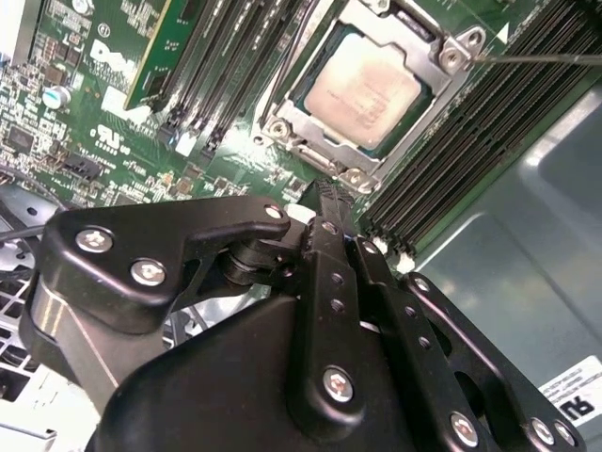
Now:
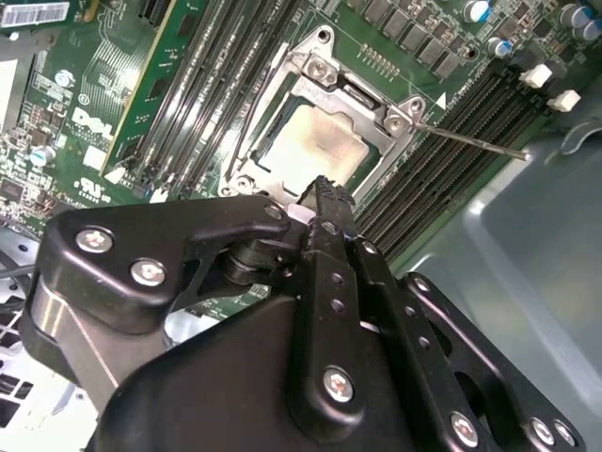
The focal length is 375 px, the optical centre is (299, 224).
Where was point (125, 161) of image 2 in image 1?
[150, 99]
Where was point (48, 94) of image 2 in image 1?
[64, 24]
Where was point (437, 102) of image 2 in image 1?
[499, 34]
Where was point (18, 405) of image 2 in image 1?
[28, 378]
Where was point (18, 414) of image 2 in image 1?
[28, 388]
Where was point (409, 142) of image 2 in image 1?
[464, 83]
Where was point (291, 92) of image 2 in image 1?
[338, 19]
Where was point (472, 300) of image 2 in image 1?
[539, 255]
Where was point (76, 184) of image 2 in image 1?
[93, 132]
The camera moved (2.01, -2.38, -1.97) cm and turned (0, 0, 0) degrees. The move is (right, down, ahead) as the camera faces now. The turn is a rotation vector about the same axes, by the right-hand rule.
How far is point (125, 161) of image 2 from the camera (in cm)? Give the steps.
Same point in image 1: (150, 99)
Lens distortion: small
Without the rotation = (150, 99) rotated by (0, 0, 0) degrees = (150, 99)
Disparity in y = 99 − 161 = -62 px
Pixels from centre = 99 − 224 = -125 px
Depth = (focal length × move down − pixels from centre × move ahead) ÷ disparity = (375 × (-2.38) − (-125) × (-1.97)) ÷ (-62) = (-892.5 − 246.25) ÷ (-62) = -1138.75 ÷ (-62) = 18.4 cm
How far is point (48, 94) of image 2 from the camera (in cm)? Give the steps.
Same point in image 1: (64, 24)
Lens distortion: small
Without the rotation = (64, 24) rotated by (0, 0, 0) degrees = (64, 24)
Disparity in y = 24 − 94 = -70 px
Pixels from centre = 24 − 224 = -200 px
Depth = (focal length × move down − pixels from centre × move ahead) ÷ disparity = (375 × (-2.38) − (-200) × (-1.97)) ÷ (-70) = (-892.5 − 394) ÷ (-70) = -1286.5 ÷ (-70) = 18.4 cm
